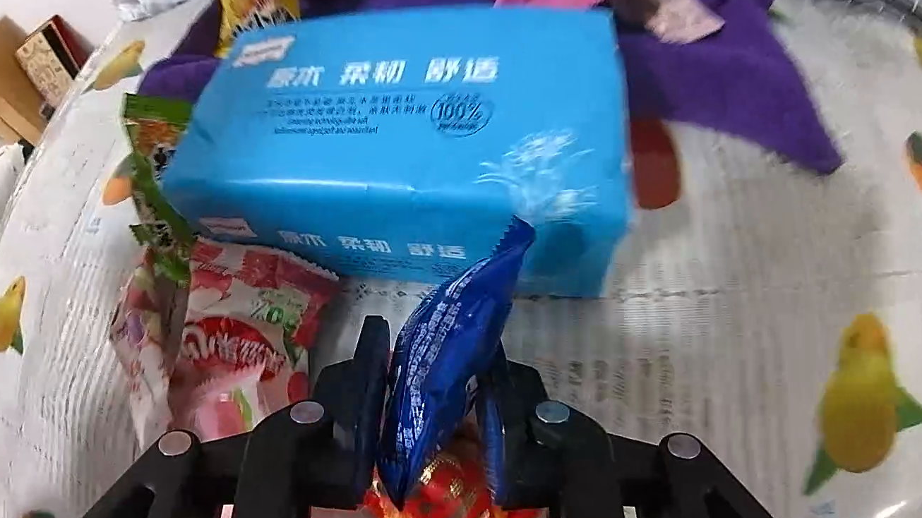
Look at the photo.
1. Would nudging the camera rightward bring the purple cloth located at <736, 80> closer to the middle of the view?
yes
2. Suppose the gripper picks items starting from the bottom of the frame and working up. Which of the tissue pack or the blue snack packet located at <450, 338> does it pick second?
the tissue pack
